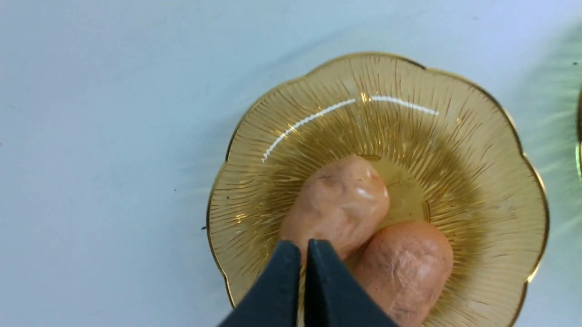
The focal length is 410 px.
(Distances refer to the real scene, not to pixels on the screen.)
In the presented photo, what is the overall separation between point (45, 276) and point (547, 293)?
44.0 cm

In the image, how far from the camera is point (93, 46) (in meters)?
0.392

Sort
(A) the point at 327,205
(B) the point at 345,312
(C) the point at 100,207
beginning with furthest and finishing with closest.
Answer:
(C) the point at 100,207
(A) the point at 327,205
(B) the point at 345,312

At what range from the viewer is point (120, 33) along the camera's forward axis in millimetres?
388

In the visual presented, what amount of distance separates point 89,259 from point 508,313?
14.02 inches

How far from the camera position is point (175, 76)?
37.9 cm

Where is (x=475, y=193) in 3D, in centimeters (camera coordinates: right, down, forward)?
(14.2, 1.9, 32.2)

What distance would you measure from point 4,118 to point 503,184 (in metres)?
0.455

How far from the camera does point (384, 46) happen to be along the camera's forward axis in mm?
351

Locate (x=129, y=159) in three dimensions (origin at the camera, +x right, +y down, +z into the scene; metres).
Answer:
(-0.152, -0.009, 0.384)

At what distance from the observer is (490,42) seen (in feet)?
1.110

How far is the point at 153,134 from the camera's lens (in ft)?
1.251

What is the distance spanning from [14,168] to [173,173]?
16.3cm

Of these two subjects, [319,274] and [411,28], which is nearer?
[319,274]

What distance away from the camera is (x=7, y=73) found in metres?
0.406

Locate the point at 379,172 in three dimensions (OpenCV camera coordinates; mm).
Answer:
(71, 3, 340)

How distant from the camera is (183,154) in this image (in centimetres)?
37.6

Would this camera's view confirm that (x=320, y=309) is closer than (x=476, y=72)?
Yes

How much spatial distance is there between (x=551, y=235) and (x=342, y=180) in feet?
0.582

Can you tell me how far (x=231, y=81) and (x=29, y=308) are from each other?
0.949 ft

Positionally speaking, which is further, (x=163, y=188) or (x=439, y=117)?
(x=163, y=188)

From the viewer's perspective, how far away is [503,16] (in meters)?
0.338

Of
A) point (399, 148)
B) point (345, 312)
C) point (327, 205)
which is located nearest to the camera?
point (345, 312)
